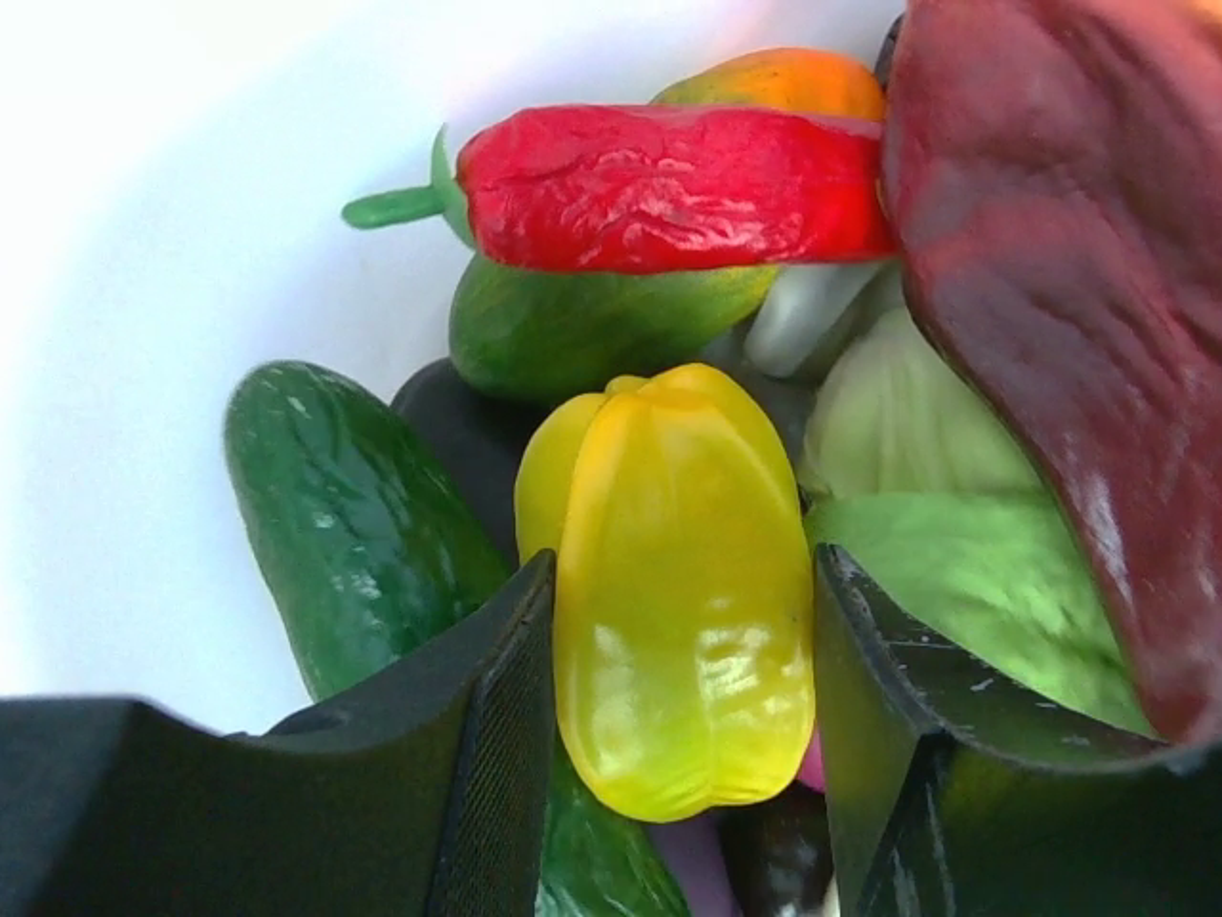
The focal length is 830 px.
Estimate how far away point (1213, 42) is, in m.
0.11
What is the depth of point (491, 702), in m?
0.09
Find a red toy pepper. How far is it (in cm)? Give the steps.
Location: (621, 190)
Opposite edges: (619, 106), (619, 272)
Size in the image = 272 - 106 = 166 px
Real size ≈ 2.9 cm
Distance from the camera = focal length * real size / size in the image = 830 * 2.9 / 166 = 14.5 cm
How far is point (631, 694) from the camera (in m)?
0.13
